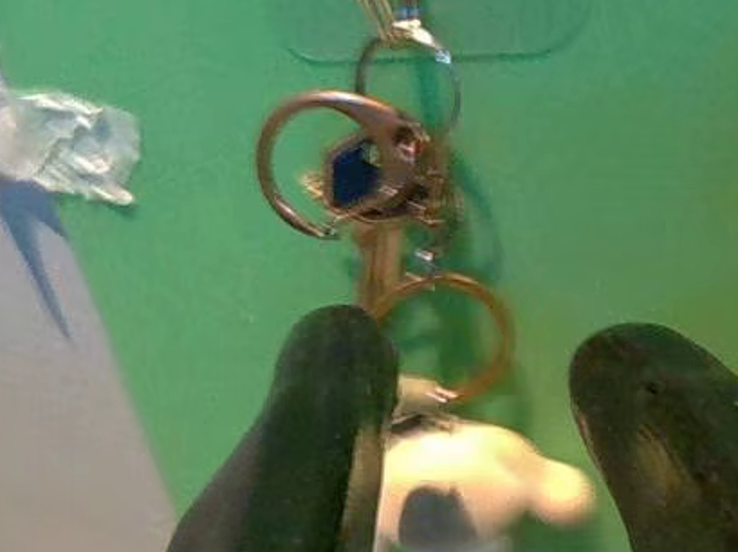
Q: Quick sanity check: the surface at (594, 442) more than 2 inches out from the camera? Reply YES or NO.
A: YES.
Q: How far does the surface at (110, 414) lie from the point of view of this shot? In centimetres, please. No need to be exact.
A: Around 23 centimetres.
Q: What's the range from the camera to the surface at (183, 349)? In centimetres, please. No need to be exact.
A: Around 18 centimetres.
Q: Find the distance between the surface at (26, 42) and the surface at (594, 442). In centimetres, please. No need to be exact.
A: Around 14 centimetres.
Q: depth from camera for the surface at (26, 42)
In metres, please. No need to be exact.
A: Around 0.16 metres.
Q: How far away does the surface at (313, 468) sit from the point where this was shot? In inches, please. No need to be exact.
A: Around 3 inches.
